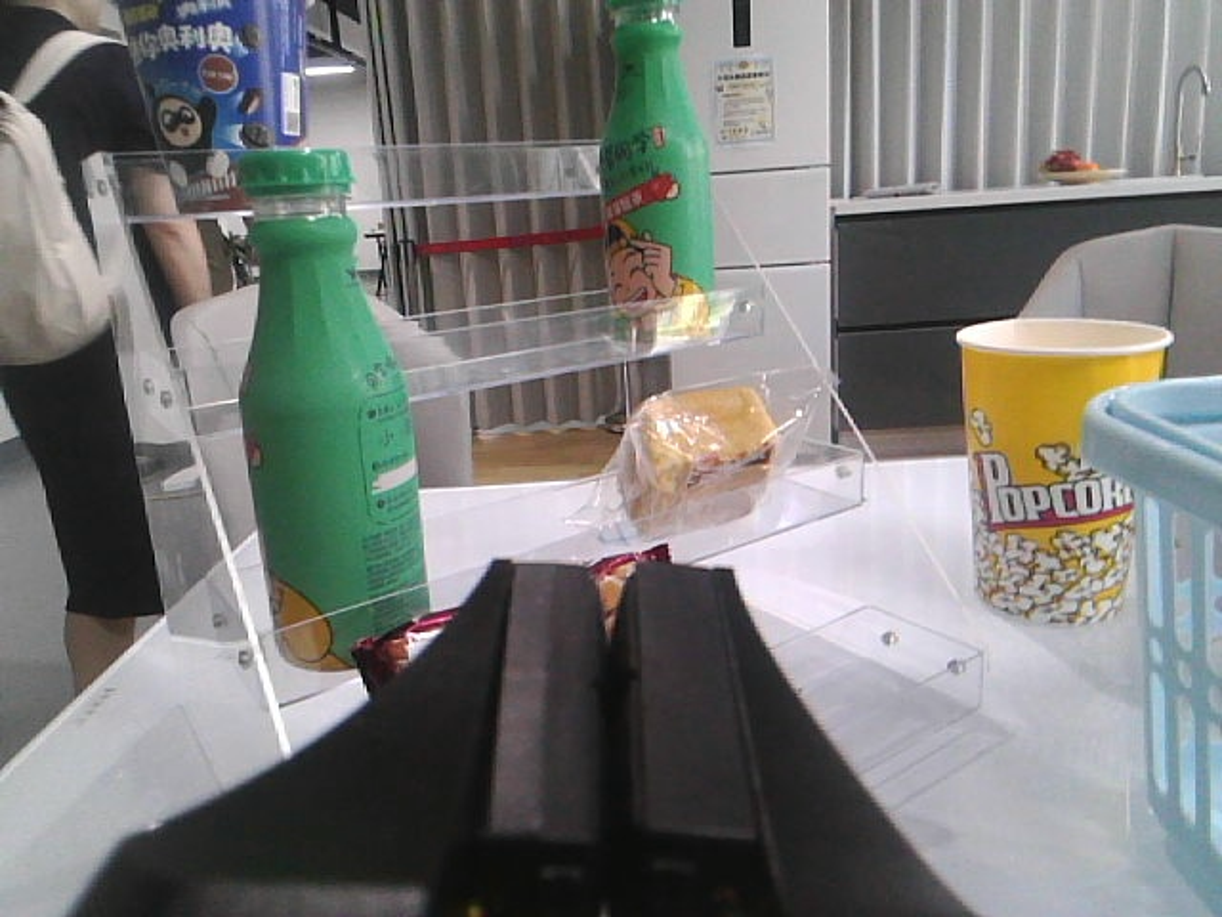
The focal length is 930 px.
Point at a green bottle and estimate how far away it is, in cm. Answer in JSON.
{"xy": [325, 390], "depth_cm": 35.7}
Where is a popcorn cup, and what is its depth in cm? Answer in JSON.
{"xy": [1051, 516], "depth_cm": 56.0}
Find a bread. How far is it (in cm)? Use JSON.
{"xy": [697, 447], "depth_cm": 46.4}
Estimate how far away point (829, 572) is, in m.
0.686
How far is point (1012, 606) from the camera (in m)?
0.590
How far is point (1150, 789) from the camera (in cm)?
39.4
